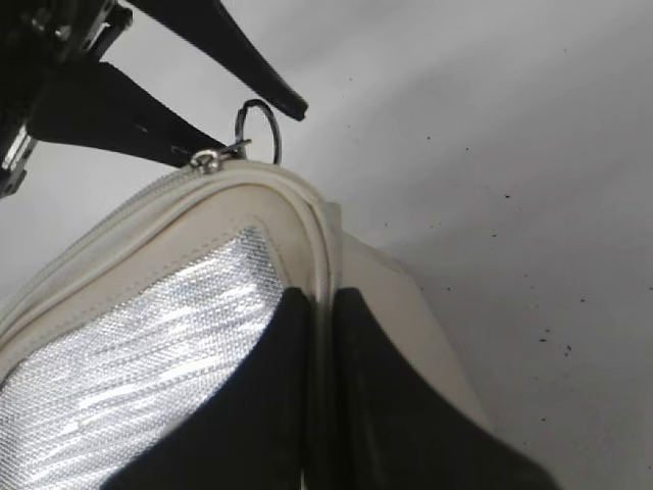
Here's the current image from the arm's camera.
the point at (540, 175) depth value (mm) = 187
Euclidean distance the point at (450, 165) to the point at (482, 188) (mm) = 16
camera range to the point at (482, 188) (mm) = 194
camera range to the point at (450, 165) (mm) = 202
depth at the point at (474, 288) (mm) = 185
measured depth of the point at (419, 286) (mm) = 194
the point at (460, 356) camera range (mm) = 182
